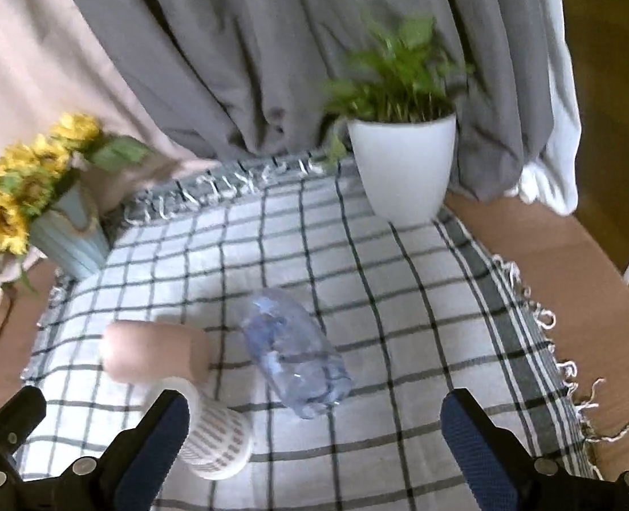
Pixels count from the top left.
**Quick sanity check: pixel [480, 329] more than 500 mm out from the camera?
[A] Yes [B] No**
B

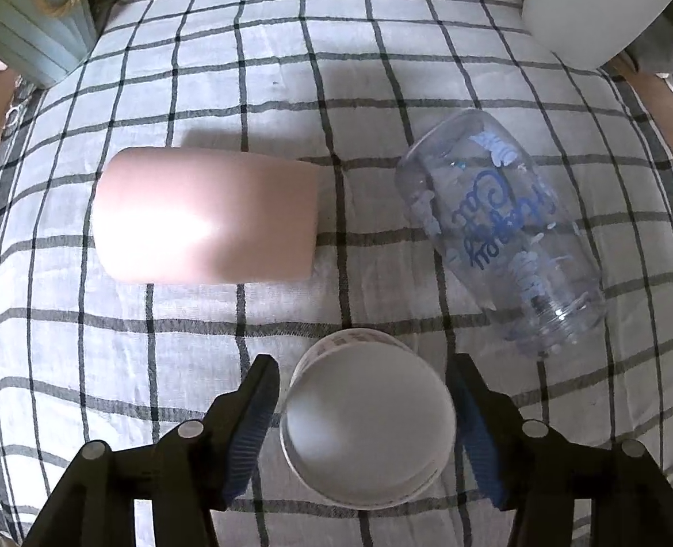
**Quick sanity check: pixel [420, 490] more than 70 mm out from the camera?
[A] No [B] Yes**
B

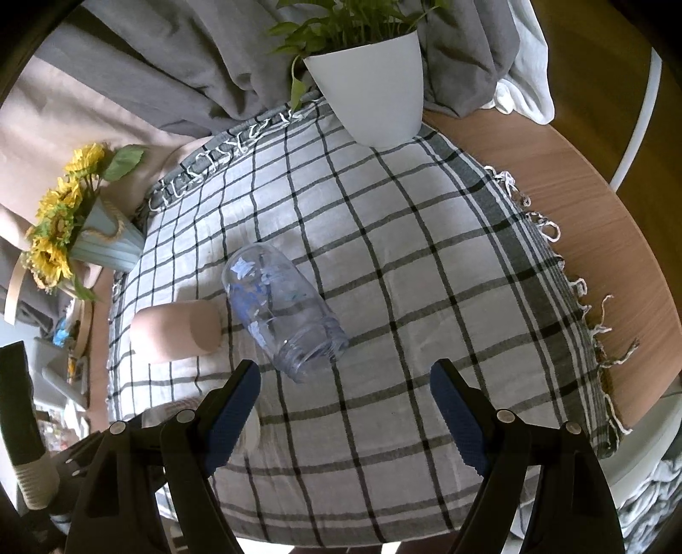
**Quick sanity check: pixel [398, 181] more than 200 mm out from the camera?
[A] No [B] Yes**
B

